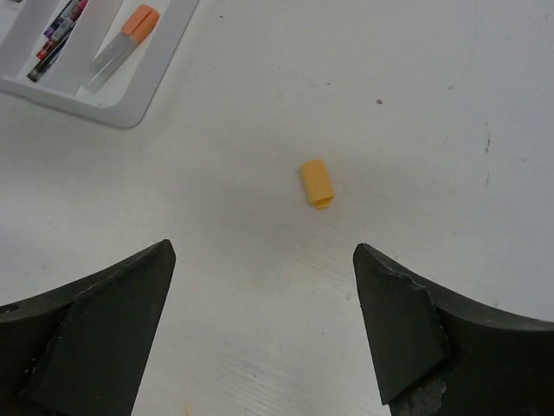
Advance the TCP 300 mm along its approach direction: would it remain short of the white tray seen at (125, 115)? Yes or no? No
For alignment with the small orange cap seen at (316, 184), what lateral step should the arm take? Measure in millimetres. Right: 41 mm
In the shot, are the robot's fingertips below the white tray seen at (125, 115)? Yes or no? Yes
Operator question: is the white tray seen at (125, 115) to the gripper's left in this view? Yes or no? Yes
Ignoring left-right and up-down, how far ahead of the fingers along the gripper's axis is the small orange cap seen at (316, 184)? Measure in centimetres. 13.6 cm
